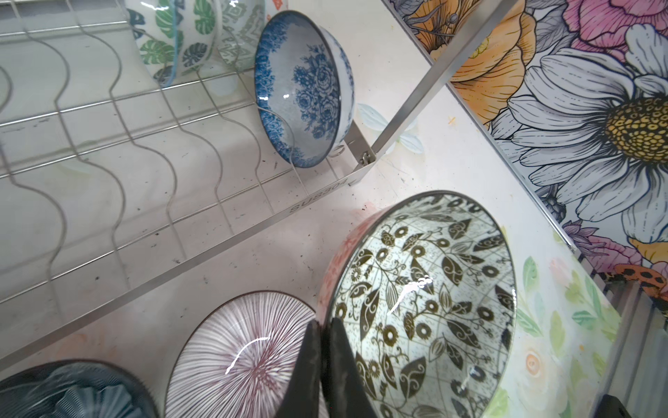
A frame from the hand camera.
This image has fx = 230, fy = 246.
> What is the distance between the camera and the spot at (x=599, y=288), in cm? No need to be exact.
The range from the camera to the spot at (x=599, y=288) is 37 centimeters.
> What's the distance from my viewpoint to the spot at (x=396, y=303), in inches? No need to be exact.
In this image, the depth of the spot at (x=396, y=303) is roughly 6 inches.
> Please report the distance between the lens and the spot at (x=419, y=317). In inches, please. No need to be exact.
The spot at (x=419, y=317) sits 6 inches from the camera.
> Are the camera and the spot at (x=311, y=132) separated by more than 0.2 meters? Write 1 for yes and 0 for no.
1
